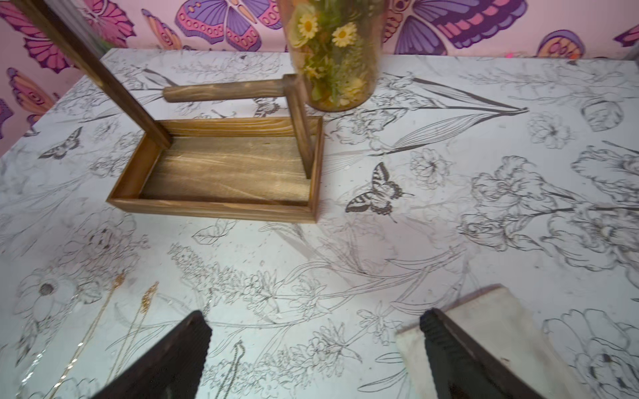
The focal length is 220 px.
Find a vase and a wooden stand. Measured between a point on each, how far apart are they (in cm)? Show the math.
Vase: at (331, 29), depth ≈ 28.1 cm
Wooden stand: at (214, 168), depth ≈ 36.7 cm
Offset in the image plane ≈ 24.0 cm
Depth offset = 36.7 − 28.1 = 8.6 cm
Total distance = √(offset in the image plane² + depth offset²) = √(24.0² + 8.6²) = 25.5 cm
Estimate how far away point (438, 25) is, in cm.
41.5
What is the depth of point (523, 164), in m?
0.303
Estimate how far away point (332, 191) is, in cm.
32.1
